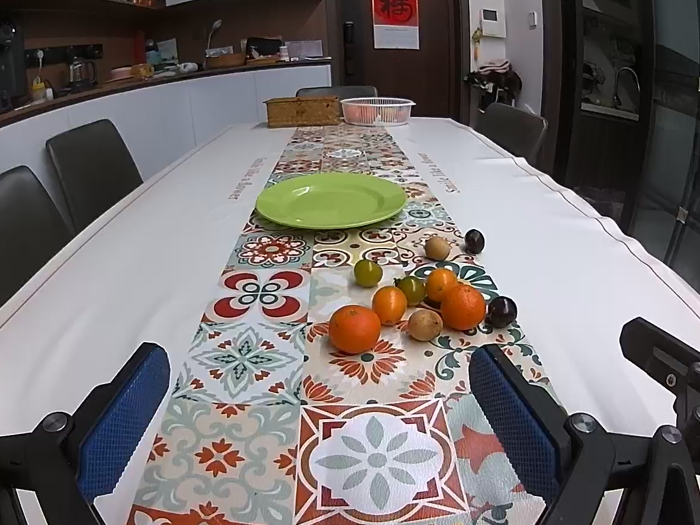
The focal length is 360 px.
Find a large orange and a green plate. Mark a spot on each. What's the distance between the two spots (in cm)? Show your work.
Large orange: pixel (354, 325), depth ≈ 27.2 cm
Green plate: pixel (331, 199), depth ≈ 56.9 cm
Difference in the image plane ≈ 13.0 cm
Depth difference = 56.9 − 27.2 = 29.7 cm
Straight-line distance = √(difference in the image plane² + depth difference²) = √(13.0² + 29.7²) = 32.4 cm
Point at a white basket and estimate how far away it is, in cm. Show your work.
Pixel: (364, 111)
Opposite edges: (342, 111), (410, 111)
Span in pixels = 410 − 342 = 68 px
True span ≈ 23.7 cm
Distance = focal length × true span ÷ span in pixels = 360 × 23.7 ÷ 68 = 125.5 cm
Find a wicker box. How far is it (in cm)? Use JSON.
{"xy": [285, 111], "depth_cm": 122.0}
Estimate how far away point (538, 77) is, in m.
1.737
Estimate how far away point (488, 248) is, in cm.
41.7
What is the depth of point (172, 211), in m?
0.586
